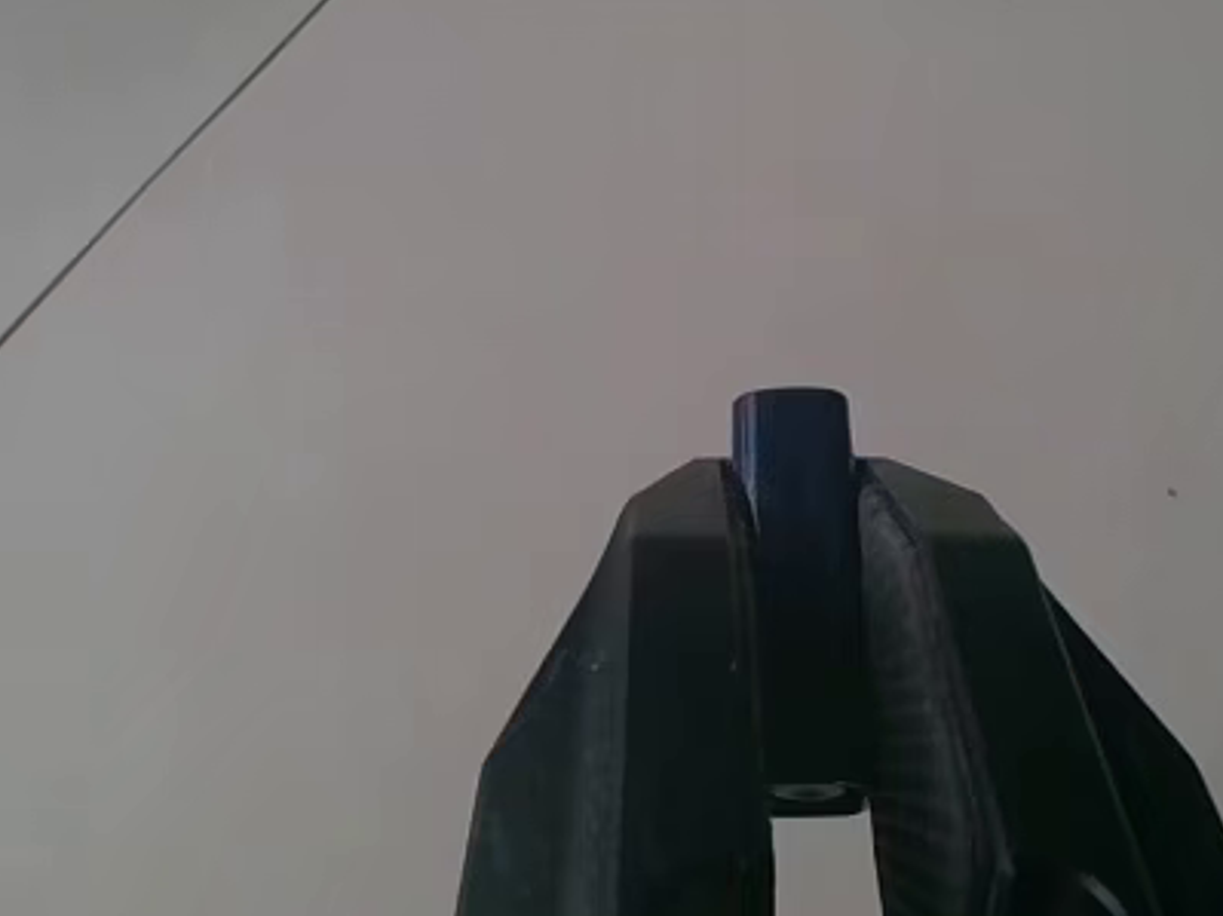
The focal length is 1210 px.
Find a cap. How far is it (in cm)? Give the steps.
Location: (795, 464)
Edges: (786, 390), (828, 814)
Span in pixels = √((828 − 786)² + (814 − 390)²) = 426 px
Physical span ≈ 3.3 cm
Depth = focal length × physical span ÷ span in pixels = 1210 × 3.3 ÷ 426 = 9.4 cm
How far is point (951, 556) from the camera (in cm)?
7.5
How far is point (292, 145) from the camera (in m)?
0.219
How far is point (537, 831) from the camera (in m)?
0.063
